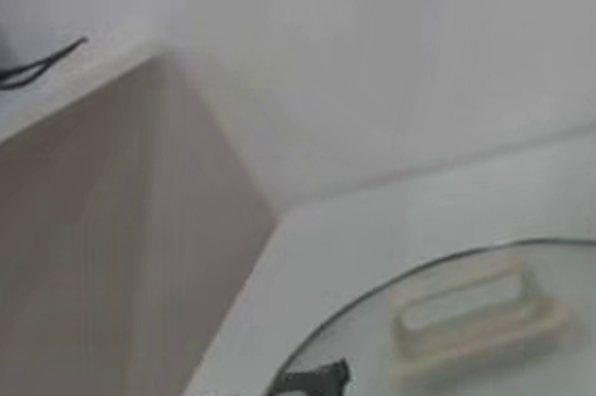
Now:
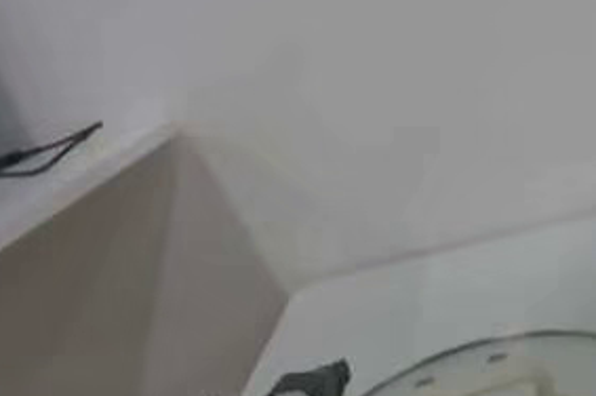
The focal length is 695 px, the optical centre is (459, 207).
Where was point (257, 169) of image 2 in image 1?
[245, 87]
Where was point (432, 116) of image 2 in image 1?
[421, 32]
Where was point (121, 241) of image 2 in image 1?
[108, 162]
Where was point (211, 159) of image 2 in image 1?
[197, 76]
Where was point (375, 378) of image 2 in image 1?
[361, 290]
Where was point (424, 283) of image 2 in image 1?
[413, 200]
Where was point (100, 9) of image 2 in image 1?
out of view
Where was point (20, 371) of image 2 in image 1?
[13, 294]
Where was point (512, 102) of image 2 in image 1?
[503, 16]
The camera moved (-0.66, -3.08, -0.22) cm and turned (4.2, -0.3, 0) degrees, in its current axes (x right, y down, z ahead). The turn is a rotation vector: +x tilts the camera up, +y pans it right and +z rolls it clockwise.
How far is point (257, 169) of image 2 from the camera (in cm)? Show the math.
In image 1: (245, 87)
Lens distortion: small
With the camera's turn undone = (245, 87) rotated by (-4.2, 0.3, 0) degrees = (251, 139)
Shift in y = 139 - 169 = -30 px
Pixels from centre = 139 - 207 = -68 px
Depth = (focal length * move down - pixels from centre * move ahead) / shift = (695 * (-3.08) - (-68) * (-0.22)) / (-30) = (-2140.6 - 14.96) / (-30) = -2155.56 / (-30) = 71.9 cm
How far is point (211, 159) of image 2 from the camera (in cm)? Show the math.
In image 1: (197, 76)
Lens distortion: small
With the camera's turn undone = (197, 76) rotated by (-4.2, 0.3, 0) degrees = (204, 128)
Shift in y = 128 - 159 = -31 px
Pixels from centre = 128 - 207 = -79 px
Depth = (focal length * move down - pixels from centre * move ahead) / shift = (695 * (-3.08) - (-79) * (-0.22)) / (-31) = (-2140.6 - 17.38) / (-31) = -2157.98 / (-31) = 69.6 cm
